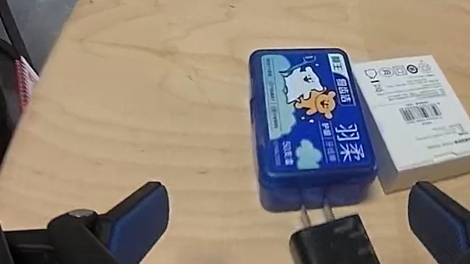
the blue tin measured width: 57 mm.
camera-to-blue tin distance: 219 mm.
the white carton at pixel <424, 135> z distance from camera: 237 mm.
